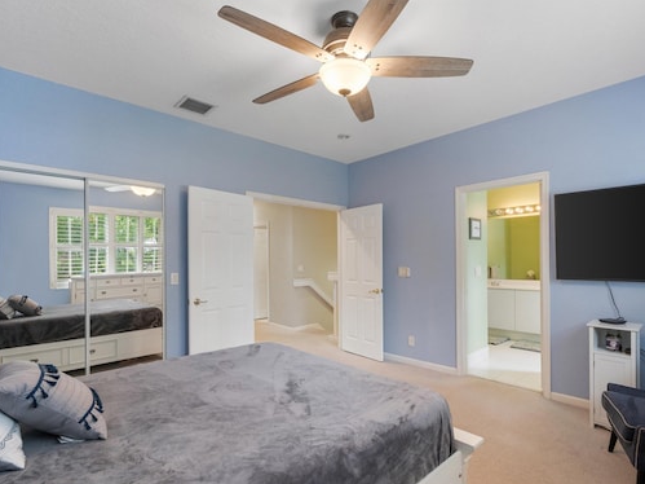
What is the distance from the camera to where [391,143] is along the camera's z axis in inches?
168

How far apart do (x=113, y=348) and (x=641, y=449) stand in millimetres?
3890

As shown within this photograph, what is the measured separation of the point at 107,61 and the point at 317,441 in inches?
111

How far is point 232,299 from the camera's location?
3701mm

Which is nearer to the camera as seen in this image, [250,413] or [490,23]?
[250,413]

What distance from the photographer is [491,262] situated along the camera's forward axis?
18.8 feet

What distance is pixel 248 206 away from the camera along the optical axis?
3.88 m

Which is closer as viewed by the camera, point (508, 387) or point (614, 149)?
point (614, 149)

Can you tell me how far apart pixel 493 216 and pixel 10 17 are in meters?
5.91

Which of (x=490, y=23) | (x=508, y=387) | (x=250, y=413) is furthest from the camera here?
(x=508, y=387)

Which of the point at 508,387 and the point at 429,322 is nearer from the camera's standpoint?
the point at 508,387

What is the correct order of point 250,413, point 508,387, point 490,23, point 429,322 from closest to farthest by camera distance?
point 250,413, point 490,23, point 508,387, point 429,322

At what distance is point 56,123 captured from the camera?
285 centimetres

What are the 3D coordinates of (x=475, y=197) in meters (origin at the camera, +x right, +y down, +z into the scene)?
(1.90, -0.54, 4.36)

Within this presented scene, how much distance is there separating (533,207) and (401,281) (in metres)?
2.51

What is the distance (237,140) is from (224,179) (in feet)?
1.55

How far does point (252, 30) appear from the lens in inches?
65.8

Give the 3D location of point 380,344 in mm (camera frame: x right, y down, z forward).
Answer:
(747, 1320, 4415)

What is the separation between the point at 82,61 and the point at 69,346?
2.28m

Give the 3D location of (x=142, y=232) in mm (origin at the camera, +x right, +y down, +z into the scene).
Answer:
(-1691, -83, 3328)

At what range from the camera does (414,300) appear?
4269mm

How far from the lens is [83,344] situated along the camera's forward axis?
3.08 metres

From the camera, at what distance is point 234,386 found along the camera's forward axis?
5.89 feet
